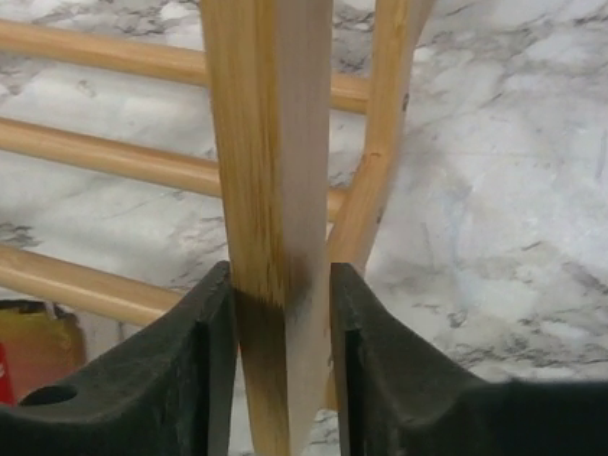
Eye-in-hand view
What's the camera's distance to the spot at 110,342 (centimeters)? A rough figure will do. 30
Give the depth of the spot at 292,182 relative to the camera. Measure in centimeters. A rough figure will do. 12
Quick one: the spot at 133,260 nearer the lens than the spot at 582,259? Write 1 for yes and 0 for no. 0
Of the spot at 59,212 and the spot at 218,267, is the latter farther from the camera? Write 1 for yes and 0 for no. 0
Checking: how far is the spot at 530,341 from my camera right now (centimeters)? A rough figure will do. 27
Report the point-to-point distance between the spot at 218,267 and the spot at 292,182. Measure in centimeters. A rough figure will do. 3
